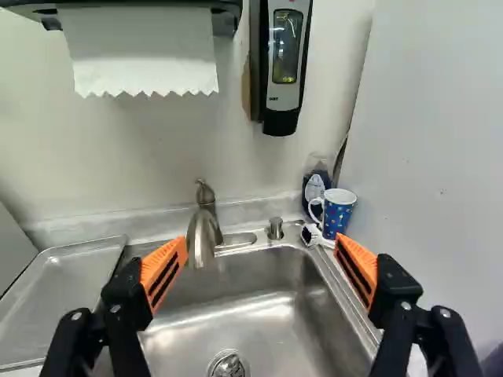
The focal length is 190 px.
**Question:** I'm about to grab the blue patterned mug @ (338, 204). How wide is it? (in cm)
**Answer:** 13.8 centimeters

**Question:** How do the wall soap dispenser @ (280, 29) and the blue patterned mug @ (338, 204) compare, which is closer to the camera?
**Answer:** the wall soap dispenser

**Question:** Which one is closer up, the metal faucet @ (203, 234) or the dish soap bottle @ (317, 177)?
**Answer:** the metal faucet

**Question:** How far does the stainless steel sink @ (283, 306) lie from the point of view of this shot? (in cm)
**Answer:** 60.4 centimeters

